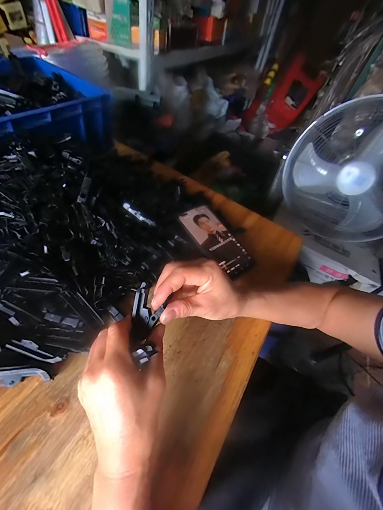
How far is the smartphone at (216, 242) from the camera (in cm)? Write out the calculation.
Opposite edges: (188, 210), (243, 274)
True size across the line of sight ≈ 15.9 cm
Apparent size = sqrt((243 - 188)^2 + (274 - 210)^2) = 84 px
Focal length ≈ 220 px
Depth = focal length * true size / apparent size = 220 * 15.9 / 84 = 41.6 cm
